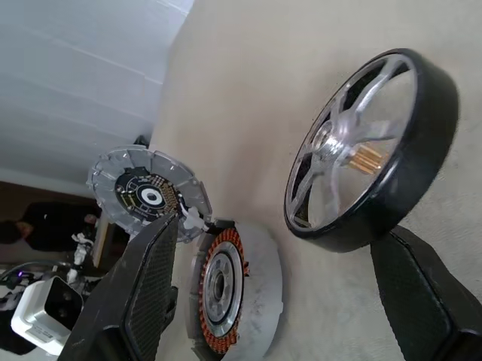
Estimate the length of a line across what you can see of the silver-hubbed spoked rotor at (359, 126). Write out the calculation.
Actual size ~ 6.4 cm
Edge pixels: (294, 228), (405, 56)
Apparent size = sqrt((405 - 294)**2 + (228 - 56)**2) = 205 px
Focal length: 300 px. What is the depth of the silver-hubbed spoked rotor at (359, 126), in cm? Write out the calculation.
Depth = focal length * actual size / apparent size = 300 * 6.4 / 205 = 9.4 cm
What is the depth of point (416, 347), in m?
0.069
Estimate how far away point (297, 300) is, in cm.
16.1
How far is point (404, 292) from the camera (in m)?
0.075
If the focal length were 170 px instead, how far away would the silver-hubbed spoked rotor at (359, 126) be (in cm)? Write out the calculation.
Depth = focal length * actual size / apparent size = 170 * 6.4 / 205 = 5.3 cm
